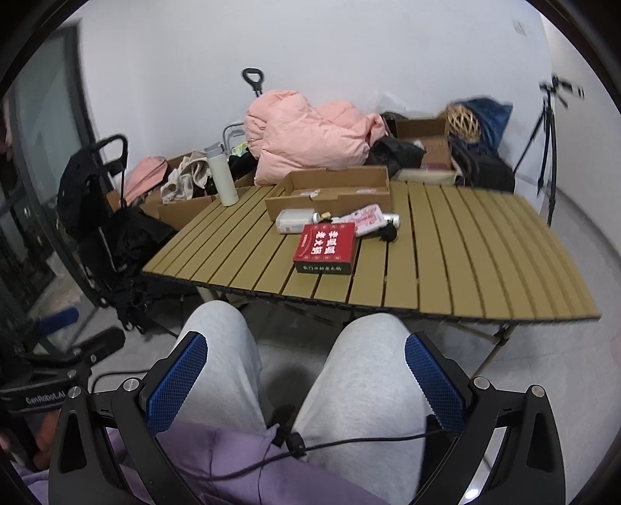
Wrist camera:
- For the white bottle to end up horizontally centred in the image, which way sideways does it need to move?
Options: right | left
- right
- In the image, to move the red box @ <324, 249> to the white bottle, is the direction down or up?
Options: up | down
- up
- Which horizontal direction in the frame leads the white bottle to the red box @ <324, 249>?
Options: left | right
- right
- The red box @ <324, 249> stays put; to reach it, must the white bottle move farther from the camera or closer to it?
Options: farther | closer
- closer
